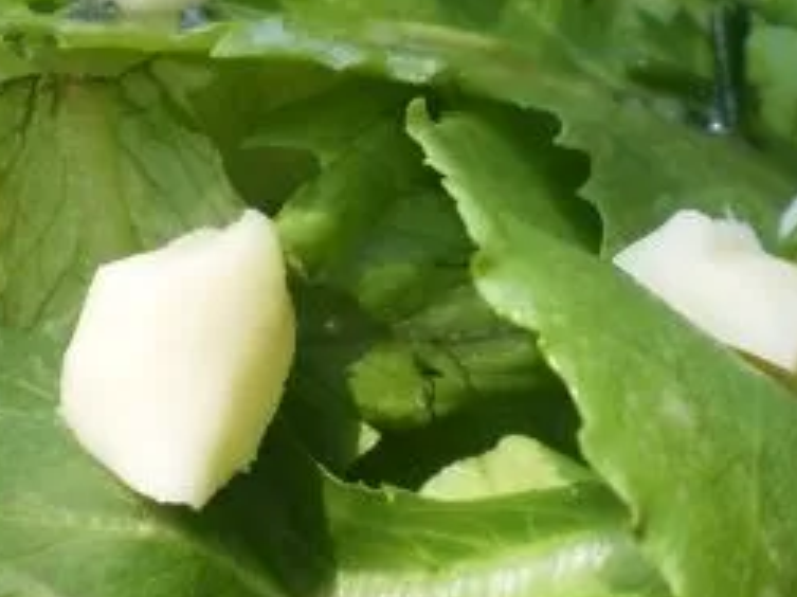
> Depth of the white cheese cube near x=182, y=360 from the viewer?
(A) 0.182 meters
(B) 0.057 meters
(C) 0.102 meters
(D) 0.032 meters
A
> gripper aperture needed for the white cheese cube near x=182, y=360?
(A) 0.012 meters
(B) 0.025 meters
A
